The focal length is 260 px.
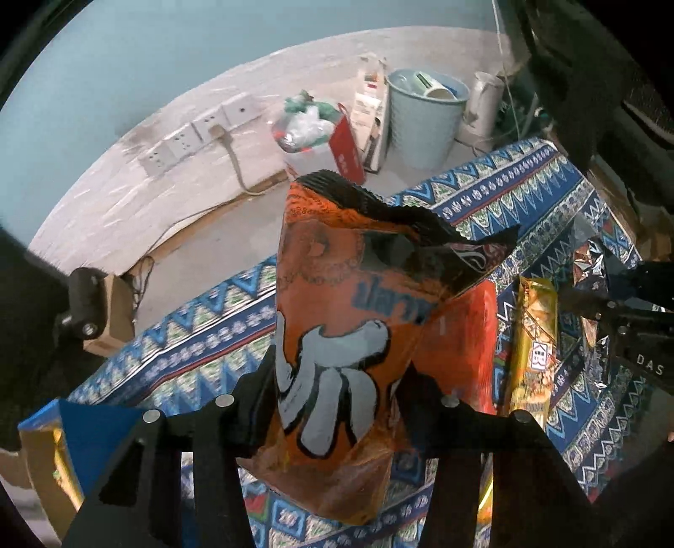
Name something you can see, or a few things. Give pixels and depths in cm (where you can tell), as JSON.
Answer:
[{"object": "orange chip bag", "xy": [337, 337], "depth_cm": 7.5}, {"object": "long yellow pack", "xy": [533, 350], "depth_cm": 16.0}, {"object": "blue box", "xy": [72, 443]}]

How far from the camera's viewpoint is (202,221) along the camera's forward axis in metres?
0.743

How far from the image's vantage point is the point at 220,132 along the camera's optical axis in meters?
0.547

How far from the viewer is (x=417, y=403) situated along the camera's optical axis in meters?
0.075

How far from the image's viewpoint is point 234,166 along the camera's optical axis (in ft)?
2.155

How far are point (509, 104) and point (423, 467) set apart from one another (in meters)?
1.187

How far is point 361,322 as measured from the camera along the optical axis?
0.075m

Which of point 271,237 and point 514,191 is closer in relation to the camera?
point 514,191

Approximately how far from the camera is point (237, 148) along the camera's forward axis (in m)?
0.615

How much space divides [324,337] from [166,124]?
0.682m

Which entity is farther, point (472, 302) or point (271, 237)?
point (271, 237)

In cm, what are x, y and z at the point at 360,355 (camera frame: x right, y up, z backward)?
(0.7, -2.1, -7.4)

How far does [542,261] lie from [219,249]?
0.764 meters

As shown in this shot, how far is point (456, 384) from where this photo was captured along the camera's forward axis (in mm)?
159

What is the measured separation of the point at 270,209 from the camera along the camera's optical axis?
74.6 cm

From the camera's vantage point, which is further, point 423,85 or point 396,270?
point 423,85

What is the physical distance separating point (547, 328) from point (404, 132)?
678 millimetres

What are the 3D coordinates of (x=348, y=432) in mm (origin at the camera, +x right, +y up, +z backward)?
(4, -47, -72)
